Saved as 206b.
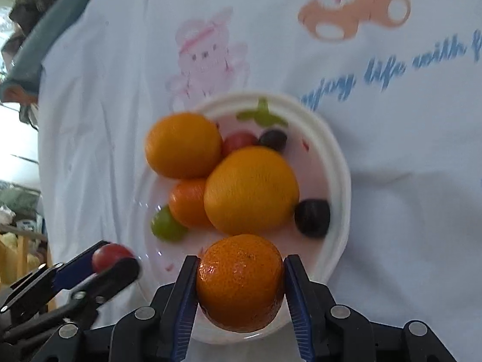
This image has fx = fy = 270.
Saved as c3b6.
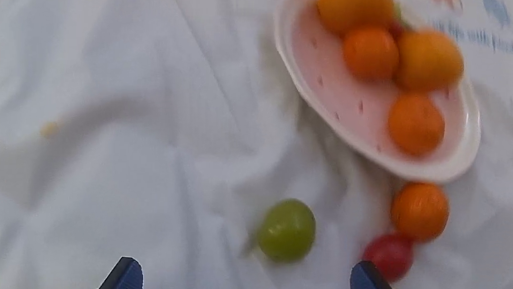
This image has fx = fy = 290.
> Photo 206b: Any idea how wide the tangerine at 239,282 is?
3.5 cm
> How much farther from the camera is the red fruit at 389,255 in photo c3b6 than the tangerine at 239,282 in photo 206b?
6.3 cm
